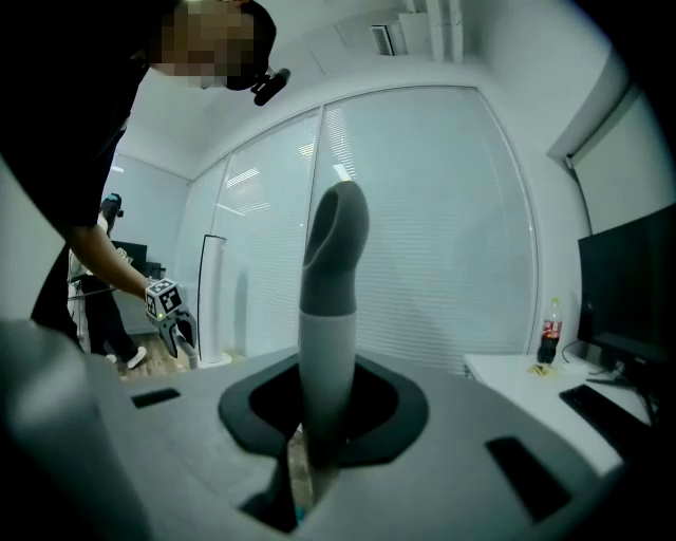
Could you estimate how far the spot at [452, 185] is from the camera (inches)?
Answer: around 22.6 in
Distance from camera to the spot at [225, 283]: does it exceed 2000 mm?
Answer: no
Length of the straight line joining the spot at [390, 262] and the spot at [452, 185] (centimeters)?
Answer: around 46.6 cm
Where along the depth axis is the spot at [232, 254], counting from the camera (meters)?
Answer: around 1.144 m
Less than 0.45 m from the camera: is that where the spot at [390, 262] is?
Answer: no
